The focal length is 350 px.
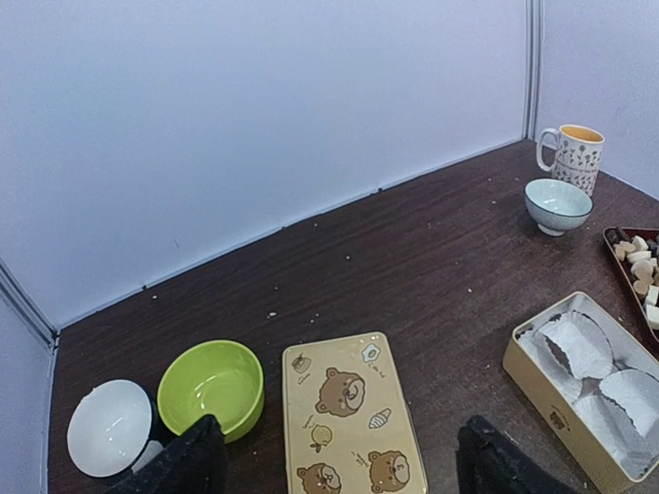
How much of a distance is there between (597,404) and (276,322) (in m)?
0.38

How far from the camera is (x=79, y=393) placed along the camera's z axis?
36.0 centimetres

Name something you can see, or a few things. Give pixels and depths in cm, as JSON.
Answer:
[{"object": "green bowl", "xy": [211, 386], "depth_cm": 34.3}, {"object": "bear lid", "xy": [350, 401], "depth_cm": 31.3}]

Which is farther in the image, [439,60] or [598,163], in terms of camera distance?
[439,60]

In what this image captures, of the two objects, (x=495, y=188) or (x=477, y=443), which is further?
(x=495, y=188)

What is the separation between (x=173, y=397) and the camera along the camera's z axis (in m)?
0.31

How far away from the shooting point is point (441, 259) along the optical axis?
0.47m

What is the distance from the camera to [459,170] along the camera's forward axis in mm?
674

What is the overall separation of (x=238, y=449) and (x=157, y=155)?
409mm

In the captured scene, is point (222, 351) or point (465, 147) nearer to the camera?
point (222, 351)

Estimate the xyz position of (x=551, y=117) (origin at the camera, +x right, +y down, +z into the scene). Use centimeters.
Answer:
(54.9, -36.1, 73.0)

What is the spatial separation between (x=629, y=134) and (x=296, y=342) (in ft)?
2.64

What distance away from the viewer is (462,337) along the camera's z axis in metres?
0.36

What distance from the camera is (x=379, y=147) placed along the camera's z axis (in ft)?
2.05

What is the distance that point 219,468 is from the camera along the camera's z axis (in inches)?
3.44

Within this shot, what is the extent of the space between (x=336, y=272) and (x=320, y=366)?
0.16 m

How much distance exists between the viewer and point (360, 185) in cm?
64.8

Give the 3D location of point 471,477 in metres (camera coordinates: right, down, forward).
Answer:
(0.038, 0.063, 0.081)
